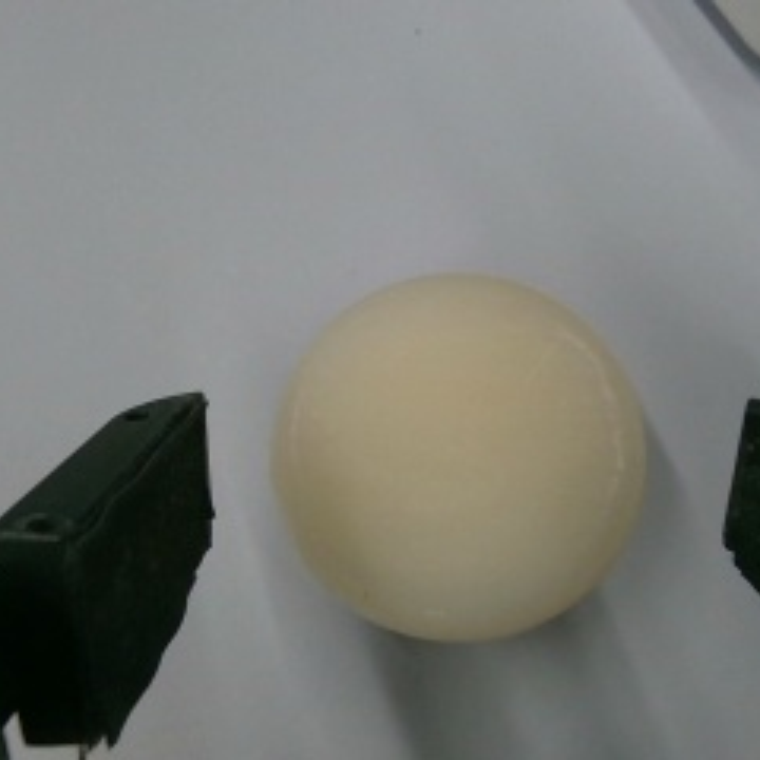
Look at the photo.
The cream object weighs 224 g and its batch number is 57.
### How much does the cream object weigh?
224 g

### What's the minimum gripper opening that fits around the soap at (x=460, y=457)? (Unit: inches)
Best guess: 2.6 in.

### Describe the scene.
A smooth, cream-coloured round object sits on a plain pale grey surface. Dark gripper jaws are visible at the left and right edges, and part of another item with a dark edge shows in the top right corner.

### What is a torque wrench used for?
It is used to tighten bolts or nuts to a set torque.

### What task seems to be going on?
The gripper seems to be lining up to grasp the object between its open jaws.

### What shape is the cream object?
It looks round, with a smooth curved edge.

